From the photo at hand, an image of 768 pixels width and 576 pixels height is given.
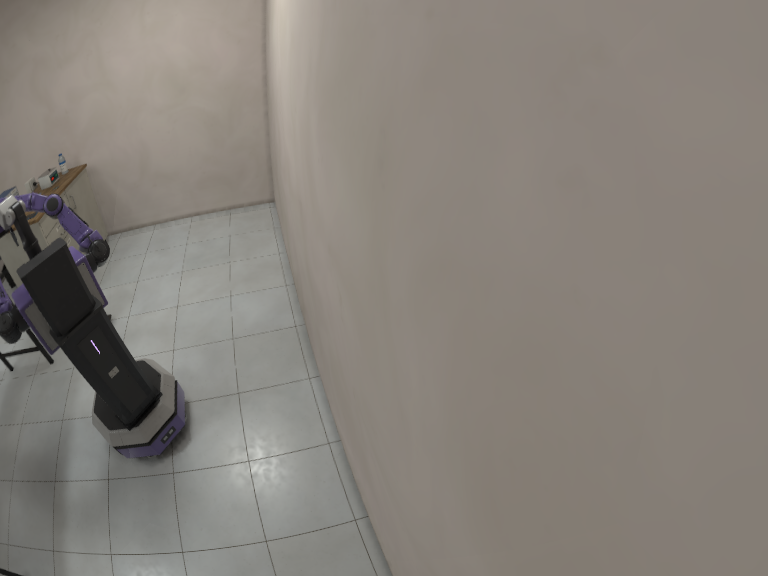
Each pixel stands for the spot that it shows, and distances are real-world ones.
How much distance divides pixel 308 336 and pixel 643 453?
6.509 ft

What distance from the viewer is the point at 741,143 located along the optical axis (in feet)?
0.225

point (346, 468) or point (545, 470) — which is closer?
point (545, 470)

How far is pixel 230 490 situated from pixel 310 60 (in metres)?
1.649

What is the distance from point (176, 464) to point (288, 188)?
58.11 inches

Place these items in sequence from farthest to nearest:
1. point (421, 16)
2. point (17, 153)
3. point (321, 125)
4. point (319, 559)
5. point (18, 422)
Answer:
point (17, 153) > point (18, 422) > point (319, 559) > point (321, 125) > point (421, 16)

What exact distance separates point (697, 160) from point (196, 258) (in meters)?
2.916

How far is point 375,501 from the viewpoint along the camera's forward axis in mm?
977

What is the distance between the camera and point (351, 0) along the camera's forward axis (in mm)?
383

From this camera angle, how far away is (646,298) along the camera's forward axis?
0.416ft

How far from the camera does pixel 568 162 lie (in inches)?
6.13

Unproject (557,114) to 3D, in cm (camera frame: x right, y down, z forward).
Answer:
(9.2, -9.2, 15.3)

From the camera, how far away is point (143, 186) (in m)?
2.587

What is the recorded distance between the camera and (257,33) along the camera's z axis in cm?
216.1

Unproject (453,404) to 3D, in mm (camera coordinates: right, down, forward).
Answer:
(72, 120, 340)

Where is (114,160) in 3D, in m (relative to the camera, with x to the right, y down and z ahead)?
(-2.410, -1.140, 2.307)

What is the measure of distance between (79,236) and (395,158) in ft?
4.483

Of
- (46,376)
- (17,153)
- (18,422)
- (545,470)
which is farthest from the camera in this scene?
(17,153)

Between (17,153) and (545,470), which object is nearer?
(545,470)

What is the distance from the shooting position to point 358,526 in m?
1.227

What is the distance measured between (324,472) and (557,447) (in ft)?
4.803

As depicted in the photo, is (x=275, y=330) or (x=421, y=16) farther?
(x=275, y=330)

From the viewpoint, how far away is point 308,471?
1.402m
